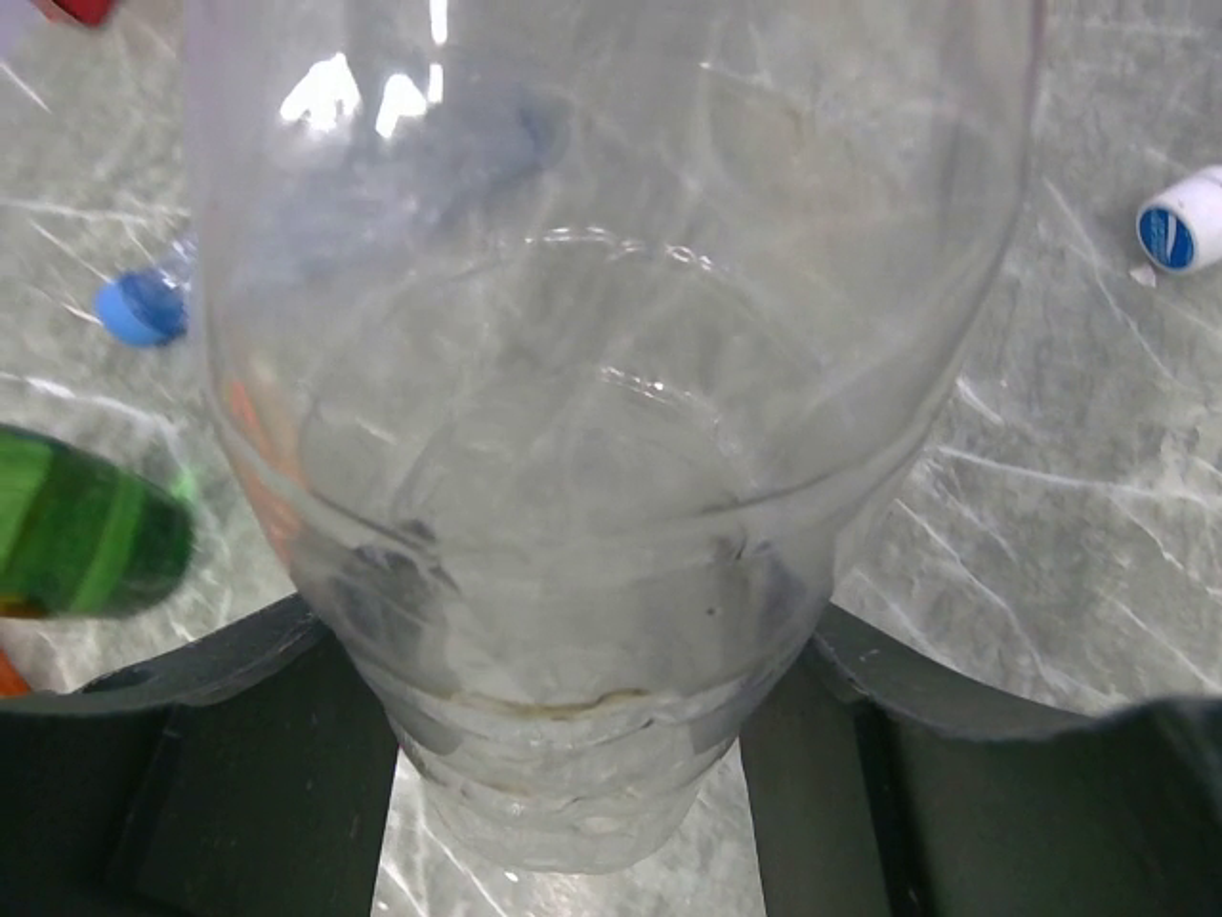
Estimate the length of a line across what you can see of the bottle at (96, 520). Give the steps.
Actual span ≈ 6.4 cm
Edges: (96, 457), (96, 616)
Span in pixels = 616 - 457 = 159 px
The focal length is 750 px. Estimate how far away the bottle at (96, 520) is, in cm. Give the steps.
Depth = focal length · actual span / span in pixels = 750 · 6.4 / 159 = 30.2 cm
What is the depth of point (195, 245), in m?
0.381
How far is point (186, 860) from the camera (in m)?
0.068
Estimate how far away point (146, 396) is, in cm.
35.9
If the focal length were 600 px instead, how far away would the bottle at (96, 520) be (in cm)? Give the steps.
Depth = focal length · actual span / span in pixels = 600 · 6.4 / 159 = 24.2 cm
